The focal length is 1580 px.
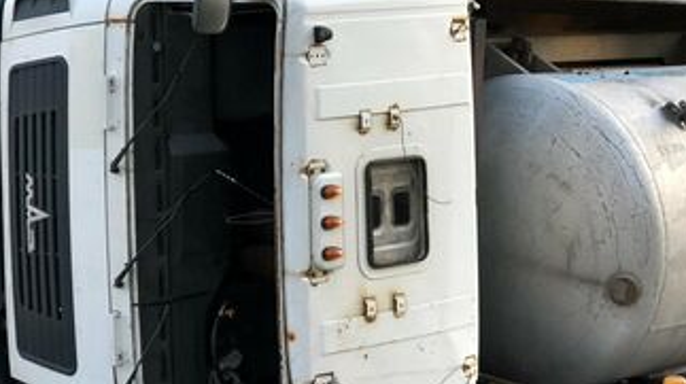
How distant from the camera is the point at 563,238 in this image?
292 inches

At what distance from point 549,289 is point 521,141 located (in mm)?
722

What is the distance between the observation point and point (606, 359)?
7491mm

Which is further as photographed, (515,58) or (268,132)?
(515,58)

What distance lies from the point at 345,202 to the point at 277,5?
0.83m

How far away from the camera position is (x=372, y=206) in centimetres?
646

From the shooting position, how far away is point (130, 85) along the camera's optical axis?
645 centimetres

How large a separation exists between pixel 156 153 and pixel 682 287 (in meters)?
2.59

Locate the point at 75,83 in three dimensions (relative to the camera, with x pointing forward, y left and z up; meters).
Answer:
(6.56, 1.09, 0.44)

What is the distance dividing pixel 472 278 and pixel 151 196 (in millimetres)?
1421

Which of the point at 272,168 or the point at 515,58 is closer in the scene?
the point at 272,168

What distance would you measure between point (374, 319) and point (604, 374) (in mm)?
1667

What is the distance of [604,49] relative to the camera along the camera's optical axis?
9277 millimetres

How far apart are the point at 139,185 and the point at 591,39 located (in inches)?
143

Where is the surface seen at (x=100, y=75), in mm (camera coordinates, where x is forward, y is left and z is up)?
(6490, 977, 471)

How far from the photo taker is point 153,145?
653cm

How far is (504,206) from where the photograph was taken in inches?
299

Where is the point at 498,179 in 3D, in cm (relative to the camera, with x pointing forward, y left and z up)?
(759, -74, 6)

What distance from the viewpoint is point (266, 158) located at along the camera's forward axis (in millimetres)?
6933

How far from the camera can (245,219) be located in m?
6.81
